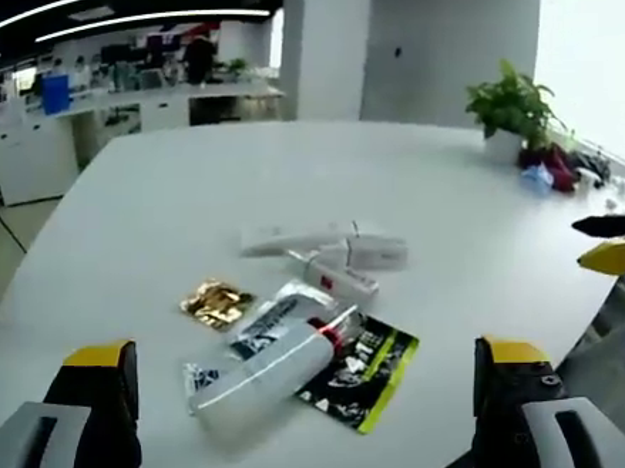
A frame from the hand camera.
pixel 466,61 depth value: 219cm
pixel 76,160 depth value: 197cm
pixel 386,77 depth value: 312cm
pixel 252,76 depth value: 452cm
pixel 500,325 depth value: 30cm
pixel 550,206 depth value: 64cm
